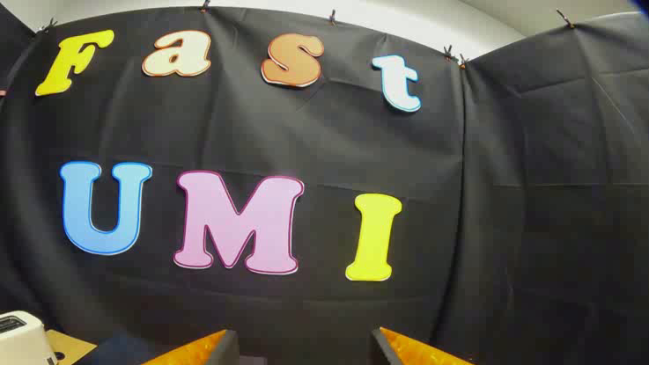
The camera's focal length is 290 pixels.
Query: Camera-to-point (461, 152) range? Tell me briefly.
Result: It's roughly 103.0 centimeters from the lens.
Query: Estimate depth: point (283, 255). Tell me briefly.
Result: Estimated at 77.2 centimeters.
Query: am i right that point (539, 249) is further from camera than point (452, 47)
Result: No.
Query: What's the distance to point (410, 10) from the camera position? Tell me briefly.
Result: I'd say 117.3 centimeters.
